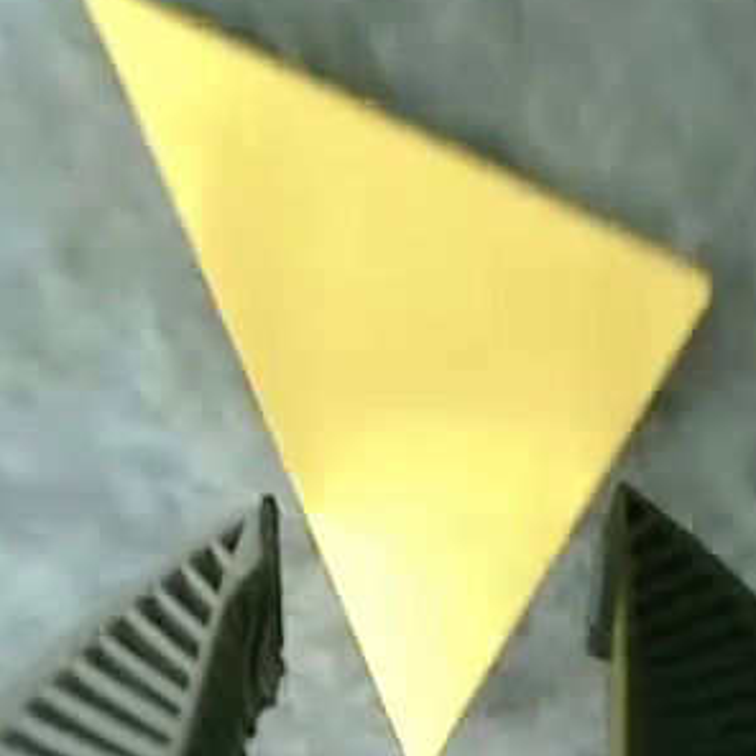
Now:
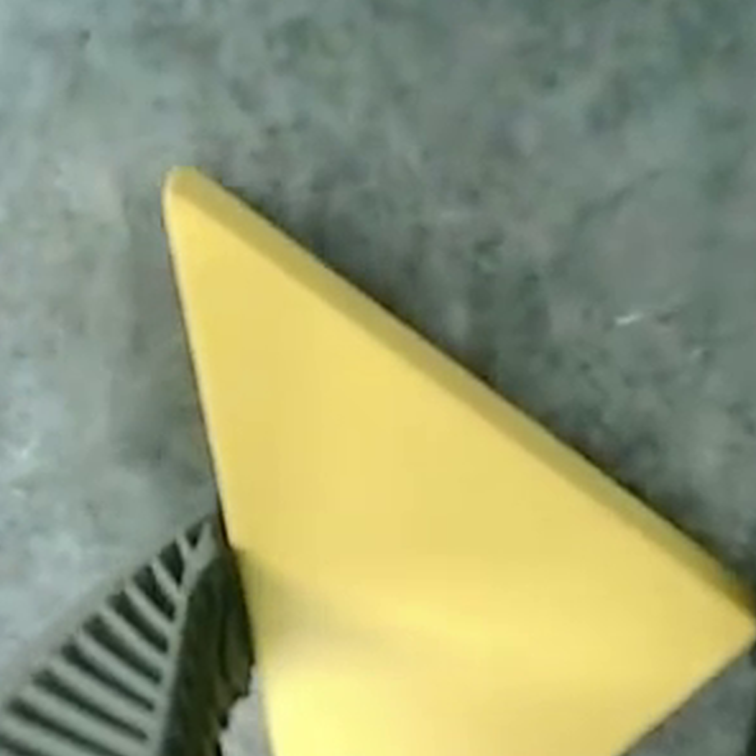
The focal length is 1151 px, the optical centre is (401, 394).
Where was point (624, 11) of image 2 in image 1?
out of view
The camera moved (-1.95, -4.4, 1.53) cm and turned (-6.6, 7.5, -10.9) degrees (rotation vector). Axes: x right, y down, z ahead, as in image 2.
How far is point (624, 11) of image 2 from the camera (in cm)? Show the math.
Same point in image 1: out of view, so can't triangulate
Depth ~ 9.1 cm
